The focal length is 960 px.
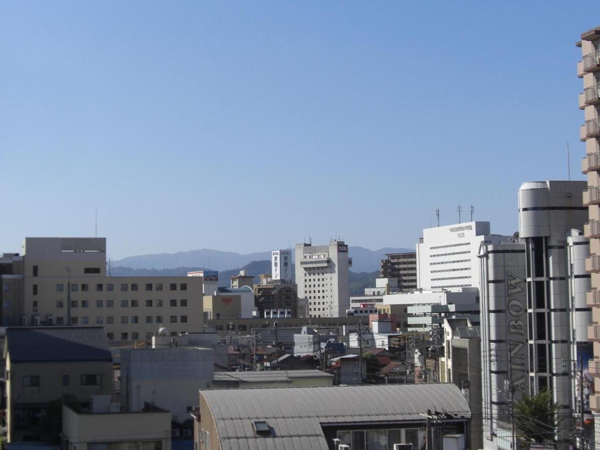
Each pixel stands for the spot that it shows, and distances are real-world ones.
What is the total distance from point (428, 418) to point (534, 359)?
135 feet

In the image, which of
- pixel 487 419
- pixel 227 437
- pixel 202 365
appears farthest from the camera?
pixel 487 419

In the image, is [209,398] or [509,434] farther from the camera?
[509,434]

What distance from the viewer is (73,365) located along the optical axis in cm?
6753

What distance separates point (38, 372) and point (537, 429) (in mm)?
35518

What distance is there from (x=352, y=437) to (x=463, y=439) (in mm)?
4794

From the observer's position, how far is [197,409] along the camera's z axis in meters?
54.0

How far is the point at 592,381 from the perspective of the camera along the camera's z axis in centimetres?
6805

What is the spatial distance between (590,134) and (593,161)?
179 centimetres

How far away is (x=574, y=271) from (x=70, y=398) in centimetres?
3730

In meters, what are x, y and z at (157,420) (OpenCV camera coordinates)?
(-7.41, 10.16, 50.12)

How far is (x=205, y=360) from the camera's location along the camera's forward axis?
63704 millimetres

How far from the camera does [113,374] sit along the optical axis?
69.9 m

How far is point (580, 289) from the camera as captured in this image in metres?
71.4

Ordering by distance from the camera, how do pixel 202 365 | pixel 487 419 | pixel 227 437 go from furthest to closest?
pixel 487 419 > pixel 202 365 > pixel 227 437

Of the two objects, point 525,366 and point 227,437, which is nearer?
point 227,437

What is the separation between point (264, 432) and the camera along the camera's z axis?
38.3m

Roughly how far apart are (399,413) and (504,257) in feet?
130

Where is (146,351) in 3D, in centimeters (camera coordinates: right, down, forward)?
(-1013, 832, 6326)

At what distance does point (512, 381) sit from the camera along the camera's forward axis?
75449mm

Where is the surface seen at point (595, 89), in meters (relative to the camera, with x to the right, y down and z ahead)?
(19.05, -8.74, 62.52)

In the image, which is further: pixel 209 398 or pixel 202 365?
pixel 202 365

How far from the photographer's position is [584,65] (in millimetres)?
63396
